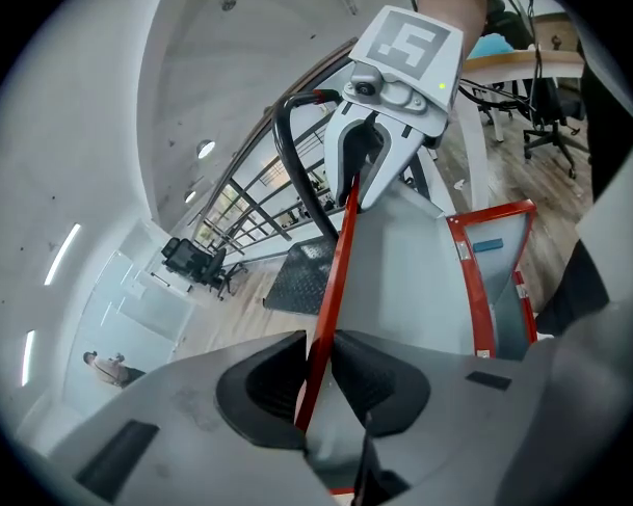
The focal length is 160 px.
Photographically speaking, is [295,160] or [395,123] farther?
[295,160]

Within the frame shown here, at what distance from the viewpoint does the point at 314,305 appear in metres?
0.789

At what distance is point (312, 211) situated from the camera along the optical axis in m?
0.271

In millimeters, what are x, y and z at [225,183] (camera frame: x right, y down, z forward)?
(-828, -634, 1244)

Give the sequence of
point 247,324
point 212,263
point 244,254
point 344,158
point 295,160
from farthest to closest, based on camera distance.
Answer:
point 244,254 > point 212,263 > point 247,324 > point 295,160 > point 344,158

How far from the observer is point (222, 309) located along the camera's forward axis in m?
1.970

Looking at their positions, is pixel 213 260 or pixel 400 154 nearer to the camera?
pixel 400 154

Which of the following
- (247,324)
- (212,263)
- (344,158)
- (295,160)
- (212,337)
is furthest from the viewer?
(212,263)

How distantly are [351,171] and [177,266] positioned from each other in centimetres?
266.1

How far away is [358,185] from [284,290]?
37.80 inches

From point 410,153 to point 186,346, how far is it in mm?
3696

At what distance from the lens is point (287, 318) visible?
3.619 feet

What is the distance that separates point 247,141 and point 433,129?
1111mm

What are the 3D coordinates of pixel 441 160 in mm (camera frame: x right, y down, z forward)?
(1121, -838, 1076)

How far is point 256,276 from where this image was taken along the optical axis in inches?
74.68

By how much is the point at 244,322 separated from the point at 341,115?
5.613 feet

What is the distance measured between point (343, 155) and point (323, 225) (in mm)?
155

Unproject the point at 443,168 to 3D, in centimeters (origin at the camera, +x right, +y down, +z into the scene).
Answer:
(105.5, -70.6, 101.0)

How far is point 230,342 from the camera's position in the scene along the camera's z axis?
4.478ft

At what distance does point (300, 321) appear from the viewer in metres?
1.007

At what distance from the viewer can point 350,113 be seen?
5.01 inches

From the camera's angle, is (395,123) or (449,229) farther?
(449,229)

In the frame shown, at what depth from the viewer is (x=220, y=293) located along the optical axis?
2206mm
